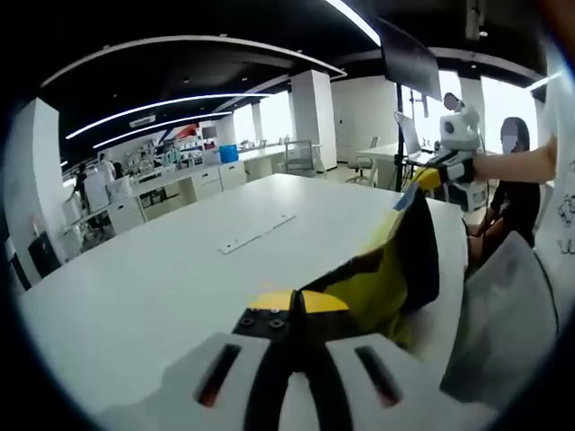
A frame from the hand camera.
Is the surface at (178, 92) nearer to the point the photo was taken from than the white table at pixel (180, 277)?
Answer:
No.
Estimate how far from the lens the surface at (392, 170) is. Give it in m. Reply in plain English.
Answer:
The depth of the surface at (392, 170) is 2.30 metres.
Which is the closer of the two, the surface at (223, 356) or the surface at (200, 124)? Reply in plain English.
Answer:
Between the surface at (223, 356) and the surface at (200, 124), the one more in the foreground is the surface at (223, 356).
